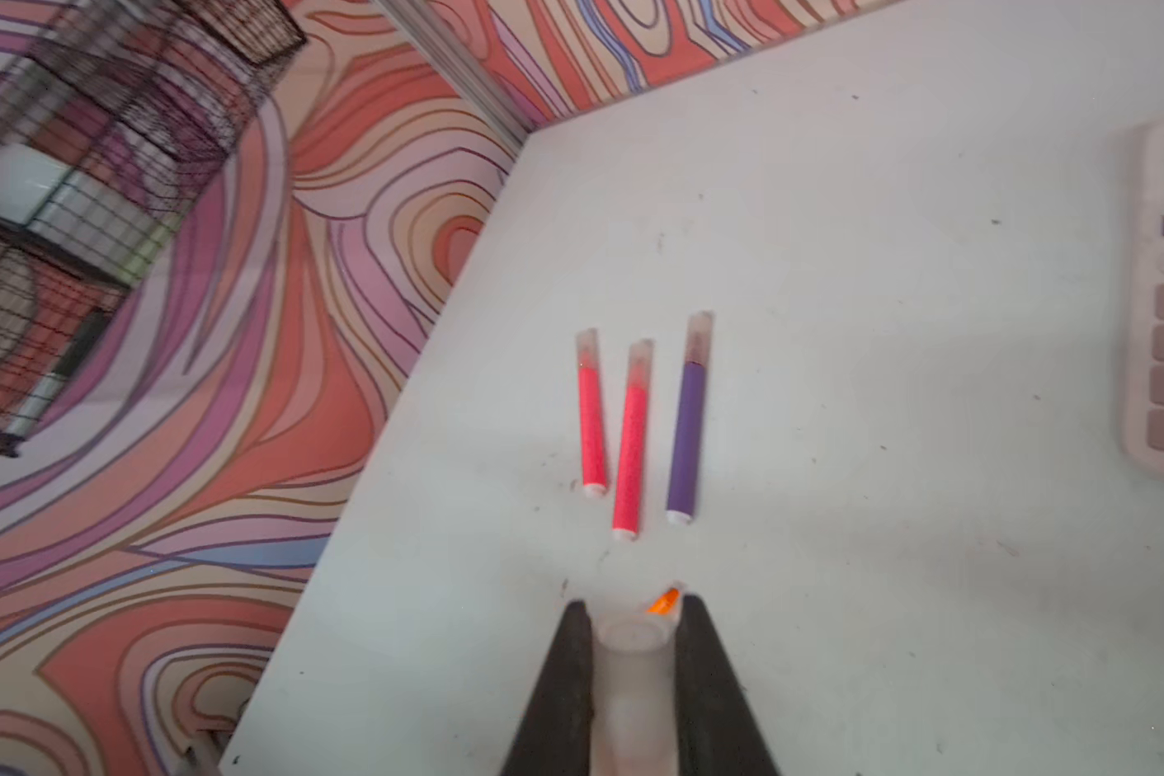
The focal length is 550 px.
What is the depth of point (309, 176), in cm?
61.2
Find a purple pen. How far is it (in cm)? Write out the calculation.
Position in the image: (699, 330)
Edge pixels: (679, 523), (699, 312)
Span in the image = √((699 - 679)² + (523 - 312)²) = 212 px
Physical span ≈ 14.0 cm
Depth = focal length × physical span / span in the image = 550 × 14.0 / 212 = 36.3 cm
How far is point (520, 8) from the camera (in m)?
0.645
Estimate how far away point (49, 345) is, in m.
0.444
